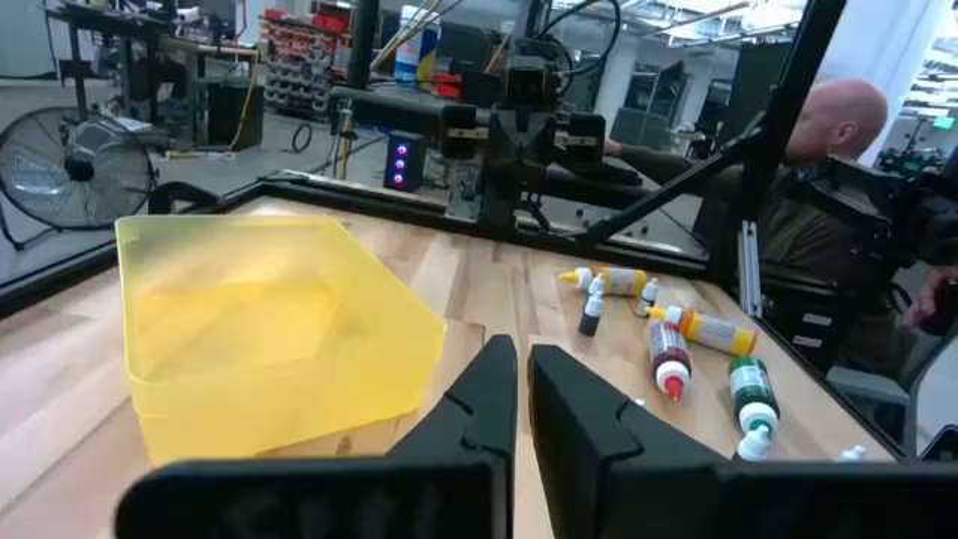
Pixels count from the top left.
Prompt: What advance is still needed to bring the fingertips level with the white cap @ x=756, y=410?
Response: 10.2 inches.

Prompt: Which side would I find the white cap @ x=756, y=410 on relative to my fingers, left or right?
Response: Right, I think.

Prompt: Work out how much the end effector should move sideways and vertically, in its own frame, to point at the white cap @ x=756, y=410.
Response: Move the gripper 8.9 inches to the right and 7.9 inches down.

